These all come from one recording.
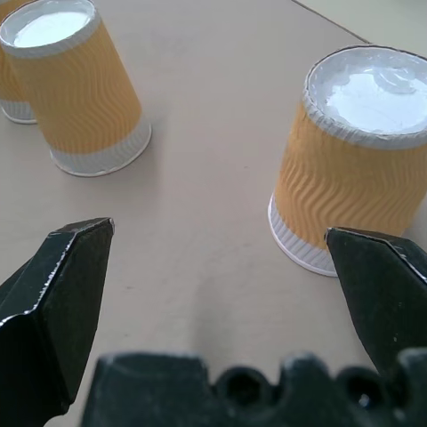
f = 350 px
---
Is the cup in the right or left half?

right

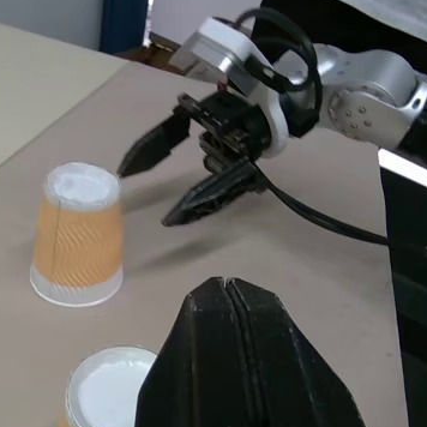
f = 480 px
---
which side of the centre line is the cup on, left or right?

left

